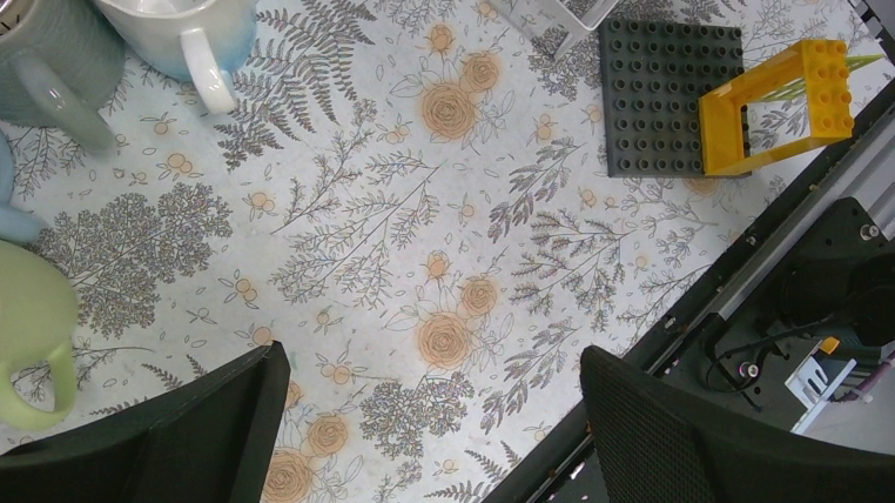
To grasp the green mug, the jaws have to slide left.
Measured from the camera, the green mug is 24 centimetres away.
